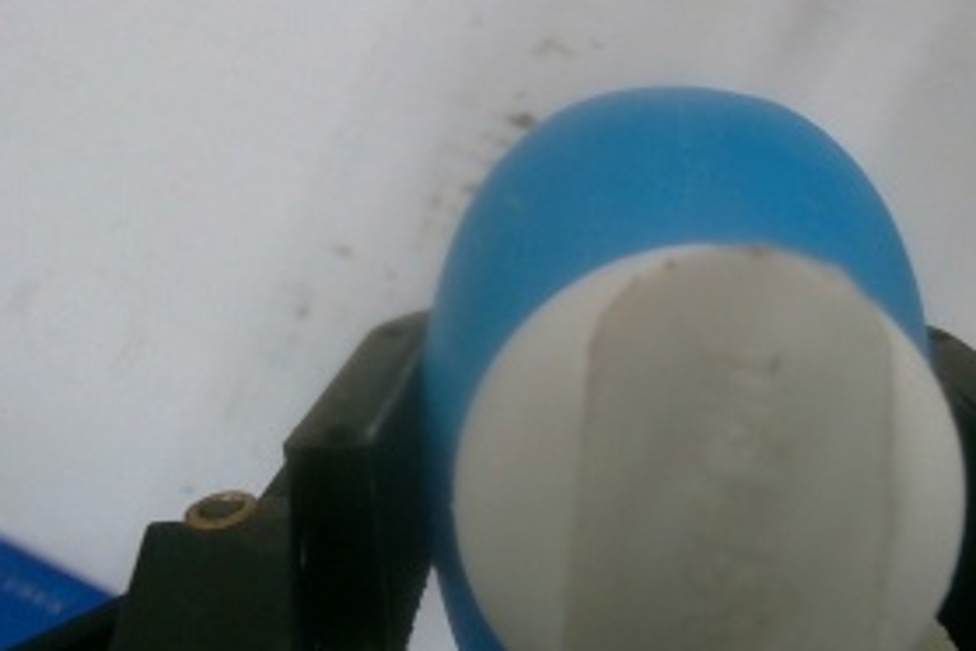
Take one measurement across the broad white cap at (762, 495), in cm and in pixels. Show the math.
Real span: about 4.4 cm
Endpoints: (456, 495), (960, 495)
Apparent span = 960 - 456 = 504 px
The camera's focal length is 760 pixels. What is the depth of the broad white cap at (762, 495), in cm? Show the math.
Depth = focal length * real span / apparent span = 760 * 4.4 / 504 = 6.6 cm
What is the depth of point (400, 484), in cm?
8.0
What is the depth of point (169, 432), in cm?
33.0
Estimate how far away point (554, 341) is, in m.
0.063
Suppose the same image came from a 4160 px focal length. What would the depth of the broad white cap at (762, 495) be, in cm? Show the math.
Depth = focal length * real span / apparent span = 4160 * 4.4 / 504 = 36.3 cm
